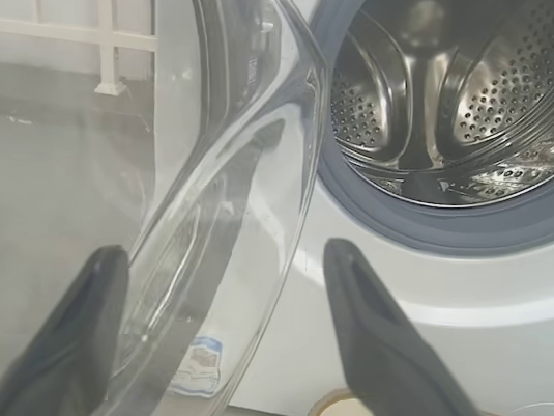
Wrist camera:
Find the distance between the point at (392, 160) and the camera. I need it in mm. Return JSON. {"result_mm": 812}
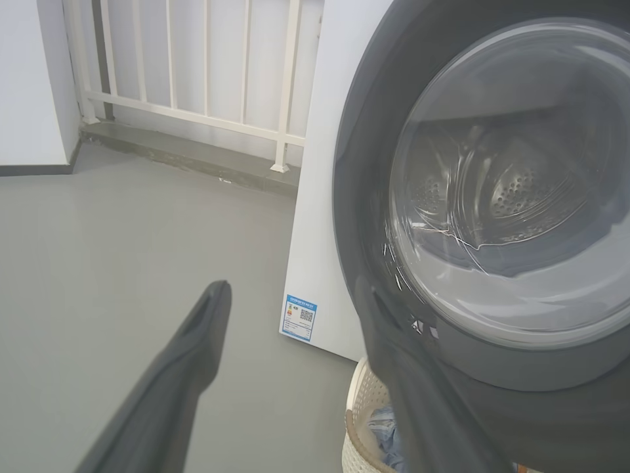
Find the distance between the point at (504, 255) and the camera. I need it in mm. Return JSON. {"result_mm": 512}
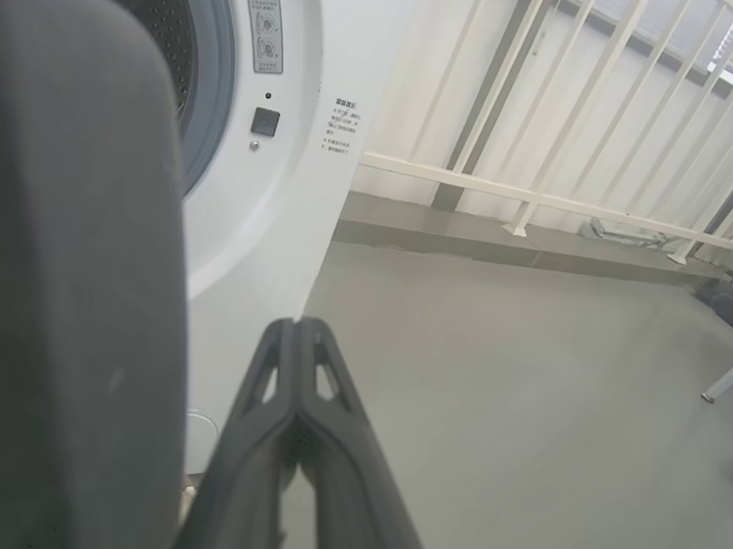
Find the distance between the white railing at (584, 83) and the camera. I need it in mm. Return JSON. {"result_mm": 1464}
